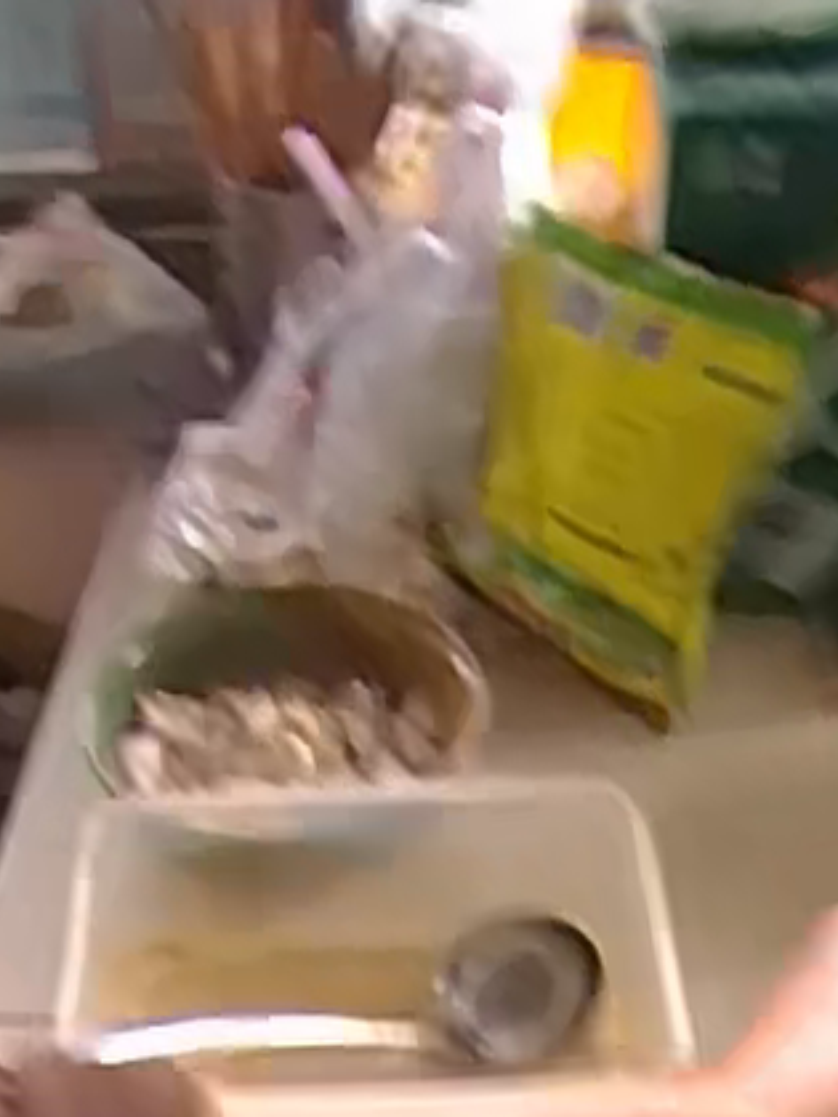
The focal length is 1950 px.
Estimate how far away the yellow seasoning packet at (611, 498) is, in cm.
93.4
